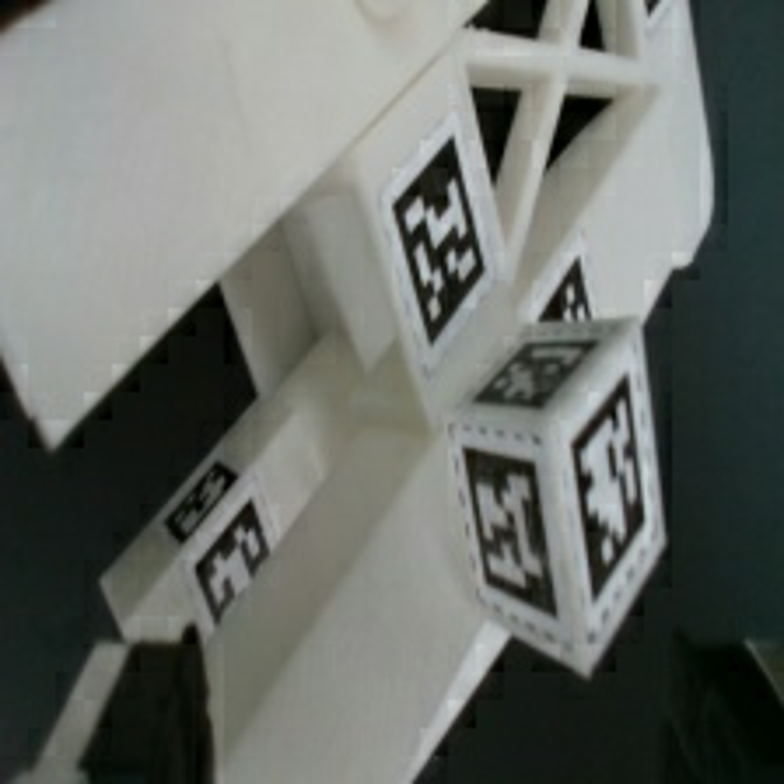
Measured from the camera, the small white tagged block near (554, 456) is 95 mm away.
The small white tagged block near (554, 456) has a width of 39 mm.
